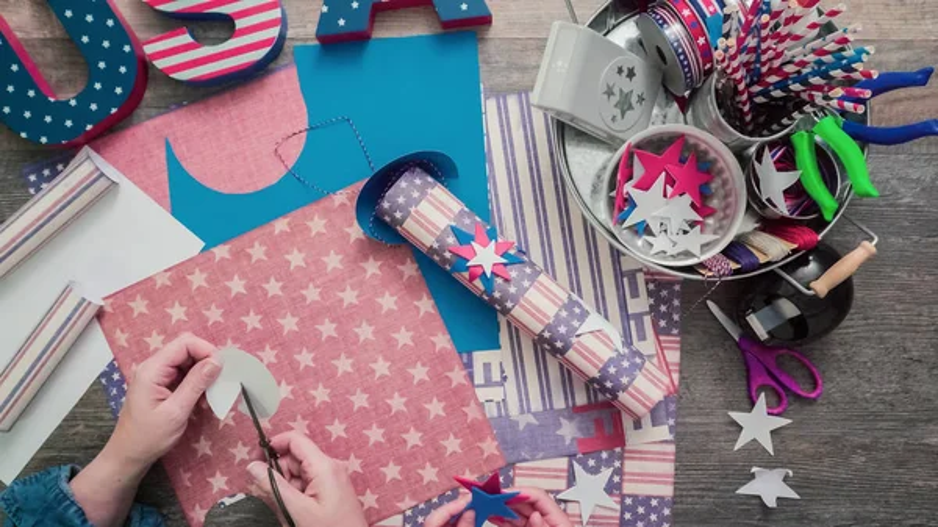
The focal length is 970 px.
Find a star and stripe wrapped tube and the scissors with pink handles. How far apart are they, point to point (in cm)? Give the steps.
Star and stripe wrapped tube: at (519, 291), depth ≈ 89.3 cm
Scissors with pink handles: at (769, 366), depth ≈ 94.3 cm
Offset across the image ≈ 25.6 cm
Depth offset = 94.3 − 89.3 = 5.0 cm
Total distance = √(offset across the image² + depth offset²) = √(25.6² + 5.0²) = 26.1 cm
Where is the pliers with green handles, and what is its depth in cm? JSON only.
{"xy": [841, 150], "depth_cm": 76.8}
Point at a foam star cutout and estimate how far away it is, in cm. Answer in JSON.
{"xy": [483, 255], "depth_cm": 89.3}
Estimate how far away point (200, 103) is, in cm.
95.8
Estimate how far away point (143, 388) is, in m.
0.902
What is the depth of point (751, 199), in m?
0.871
